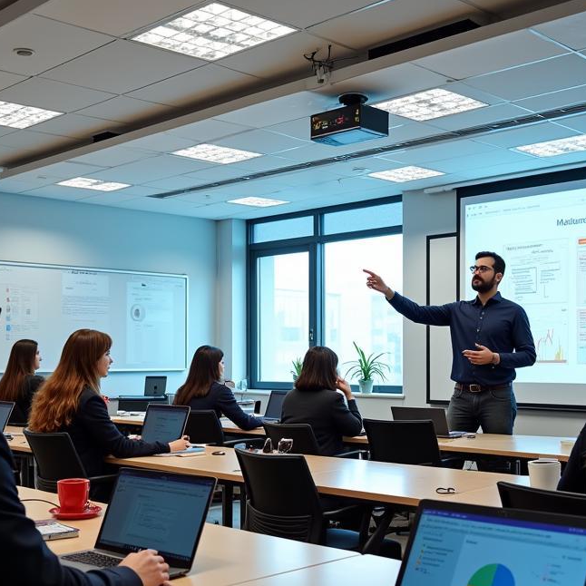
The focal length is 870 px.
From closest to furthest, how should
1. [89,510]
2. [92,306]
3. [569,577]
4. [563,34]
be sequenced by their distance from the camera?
[569,577] → [89,510] → [563,34] → [92,306]

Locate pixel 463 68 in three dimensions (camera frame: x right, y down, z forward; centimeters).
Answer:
(103, -135, 538)

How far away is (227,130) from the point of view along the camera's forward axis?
6765mm

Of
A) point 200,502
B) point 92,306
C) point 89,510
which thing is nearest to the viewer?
point 200,502

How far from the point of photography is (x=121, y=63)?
18.0 ft

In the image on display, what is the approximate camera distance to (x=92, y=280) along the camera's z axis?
32.6ft

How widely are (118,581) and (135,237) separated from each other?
897cm

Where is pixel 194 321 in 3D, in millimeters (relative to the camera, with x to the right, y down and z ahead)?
(-1254, 366, 11002)

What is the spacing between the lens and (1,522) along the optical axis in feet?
4.65

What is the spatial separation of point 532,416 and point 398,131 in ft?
10.6

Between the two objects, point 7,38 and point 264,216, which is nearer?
point 7,38

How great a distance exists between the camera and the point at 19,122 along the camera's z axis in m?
6.80

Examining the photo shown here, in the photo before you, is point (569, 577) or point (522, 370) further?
point (522, 370)

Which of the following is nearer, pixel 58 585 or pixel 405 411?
pixel 58 585

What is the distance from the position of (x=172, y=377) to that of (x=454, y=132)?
527 cm

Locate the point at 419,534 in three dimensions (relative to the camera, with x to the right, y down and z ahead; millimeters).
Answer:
(225, 429, 1525)

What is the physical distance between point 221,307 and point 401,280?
2.65 metres

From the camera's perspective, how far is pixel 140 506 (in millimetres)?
2114

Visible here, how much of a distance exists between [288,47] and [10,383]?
304 centimetres

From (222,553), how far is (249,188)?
721 cm

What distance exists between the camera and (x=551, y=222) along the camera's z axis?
26.4 feet

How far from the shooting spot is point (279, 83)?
19.4 feet

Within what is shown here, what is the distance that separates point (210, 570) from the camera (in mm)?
1974
